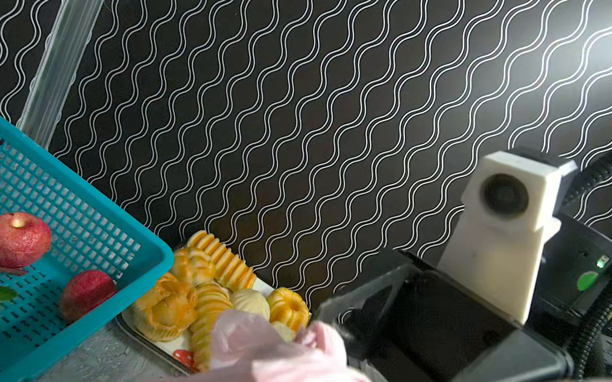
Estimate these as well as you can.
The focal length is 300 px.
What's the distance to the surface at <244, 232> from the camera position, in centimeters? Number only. 60.8
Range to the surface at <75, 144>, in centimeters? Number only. 60.2
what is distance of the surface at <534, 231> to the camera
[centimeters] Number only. 14.4
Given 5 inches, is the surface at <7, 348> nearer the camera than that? No.
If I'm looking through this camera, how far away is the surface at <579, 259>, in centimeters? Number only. 20.0
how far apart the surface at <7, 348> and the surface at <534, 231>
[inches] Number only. 17.5
